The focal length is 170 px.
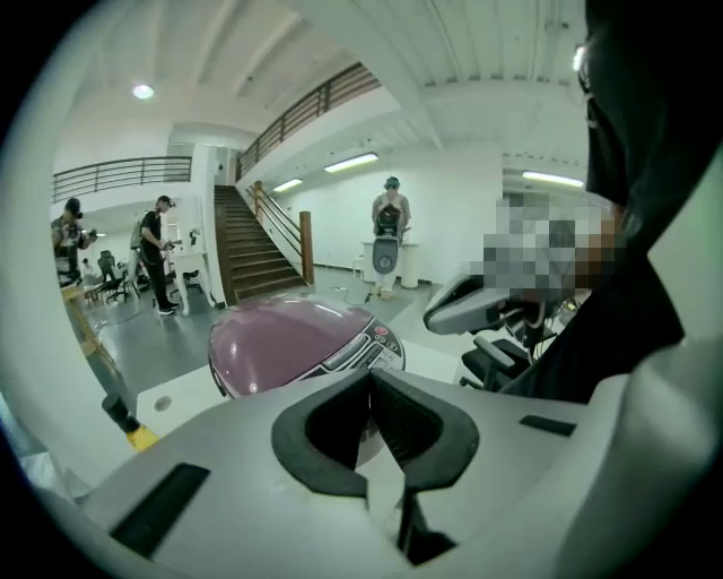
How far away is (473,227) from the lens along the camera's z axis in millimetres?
2418

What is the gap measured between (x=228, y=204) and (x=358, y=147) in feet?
11.651

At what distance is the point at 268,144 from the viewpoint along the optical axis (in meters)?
3.098

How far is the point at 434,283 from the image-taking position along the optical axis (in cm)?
301.2

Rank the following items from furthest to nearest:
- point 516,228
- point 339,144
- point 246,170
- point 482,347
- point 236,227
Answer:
point 246,170
point 236,227
point 339,144
point 482,347
point 516,228

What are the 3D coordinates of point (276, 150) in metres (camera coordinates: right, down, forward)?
(-1.873, -2.867, 2.761)

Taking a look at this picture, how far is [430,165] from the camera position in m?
2.480

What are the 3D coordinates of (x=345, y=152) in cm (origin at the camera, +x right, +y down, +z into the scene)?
(-40.6, -271.4, 287.4)

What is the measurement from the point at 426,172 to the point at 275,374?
339.7 cm

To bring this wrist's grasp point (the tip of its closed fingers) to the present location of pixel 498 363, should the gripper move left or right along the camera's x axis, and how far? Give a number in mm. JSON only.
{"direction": "right", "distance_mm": 630}

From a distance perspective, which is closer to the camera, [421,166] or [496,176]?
[496,176]

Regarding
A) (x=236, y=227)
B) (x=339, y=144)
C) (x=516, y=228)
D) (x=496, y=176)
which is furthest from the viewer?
(x=236, y=227)

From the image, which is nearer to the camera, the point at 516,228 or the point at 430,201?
the point at 516,228

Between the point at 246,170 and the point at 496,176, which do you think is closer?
the point at 496,176

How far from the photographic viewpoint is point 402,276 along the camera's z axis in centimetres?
289.6

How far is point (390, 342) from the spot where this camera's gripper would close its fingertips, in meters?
0.141

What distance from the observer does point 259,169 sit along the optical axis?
10.729 feet

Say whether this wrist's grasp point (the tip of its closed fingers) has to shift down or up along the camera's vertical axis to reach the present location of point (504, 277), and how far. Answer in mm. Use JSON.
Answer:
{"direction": "up", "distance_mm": 64}

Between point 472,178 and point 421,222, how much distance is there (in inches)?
44.98

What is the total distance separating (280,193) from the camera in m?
4.831

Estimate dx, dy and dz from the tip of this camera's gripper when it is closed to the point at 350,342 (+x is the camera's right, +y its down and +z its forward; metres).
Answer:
(-0.027, 0.020, 0.109)

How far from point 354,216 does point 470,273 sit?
376.3 centimetres

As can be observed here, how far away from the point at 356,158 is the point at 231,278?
2758 mm

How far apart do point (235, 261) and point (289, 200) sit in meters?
3.099

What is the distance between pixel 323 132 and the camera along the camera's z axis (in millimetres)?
2061

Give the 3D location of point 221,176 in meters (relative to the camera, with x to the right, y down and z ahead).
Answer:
(-5.266, -4.056, 4.472)

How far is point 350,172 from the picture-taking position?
11.020ft
